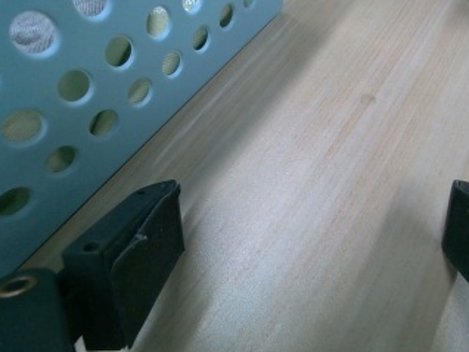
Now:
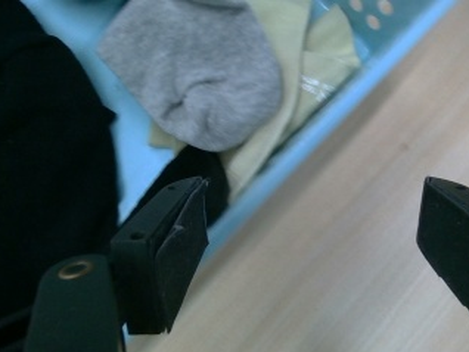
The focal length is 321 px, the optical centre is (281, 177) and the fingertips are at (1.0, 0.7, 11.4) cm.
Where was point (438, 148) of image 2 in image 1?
[424, 89]
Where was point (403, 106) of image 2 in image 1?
[346, 53]
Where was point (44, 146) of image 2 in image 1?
out of view
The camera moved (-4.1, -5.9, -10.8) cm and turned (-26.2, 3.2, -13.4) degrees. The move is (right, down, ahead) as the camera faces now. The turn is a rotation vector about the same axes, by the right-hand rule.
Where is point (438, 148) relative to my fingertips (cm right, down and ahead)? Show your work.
Same point in image 1: (424, 89)
Lens distortion: small
Without the rotation = (424, 89) rotated by (26.2, -3.2, 13.4) degrees = (474, -52)
Shift in y = -52 - 148 = -200 px
Pixels from centre = -52 - 177 = -229 px
Depth = (focal length × move down - pixels from centre × move ahead) / shift = (321 × (-5.9) - (-229) × (-10.8)) / (-200) = (-1893.9 - 2473.2) / (-200) = -4367.1 / (-200) = 21.8 cm
Right of the camera = (x - centre x) × depth / focal length = (438 - 281) × 21.8 / 321 = 10.7 cm
Down from the camera = (y - centre y) × depth / focal length = (148 - 177) × 21.8 / 321 = -2.0 cm
Offset = (right, down, depth) - fingertips = (10.7, -2.0, 21.8) - (1.0, 0.7, 11.4) = (9.7, -2.7, 10.4) cm
Would closing now pinch that exact spot? no
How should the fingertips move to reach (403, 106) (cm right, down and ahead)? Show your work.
Same point in image 1: (346, 53)
Lens distortion: small
Without the rotation = (346, 53) rotated by (26.2, -3.2, 13.4) degrees = (404, -138)
Shift in y = -138 - 106 = -244 px
Pixels from centre = -138 - 177 = -315 px
Depth = (focal length × move down - pixels from centre × move ahead) / shift = (321 × (-5.9) - (-315) × (-10.8)) / (-244) = (-1893.9 - 3402) / (-244) = -5295.9 / (-244) = 21.7 cm
Right of the camera = (x - centre x) × depth / focal length = (403 - 281) × 21.7 / 321 = 8.2 cm
Down from the camera = (y - centre y) × depth / focal length = (106 - 177) × 21.7 / 321 = -4.8 cm
Offset = (right, down, depth) - fingertips = (8.2, -4.8, 21.7) - (1.0, 0.7, 11.4) = (7.2, -5.5, 10.3) cm
Would closing now pinch that exact spot? no
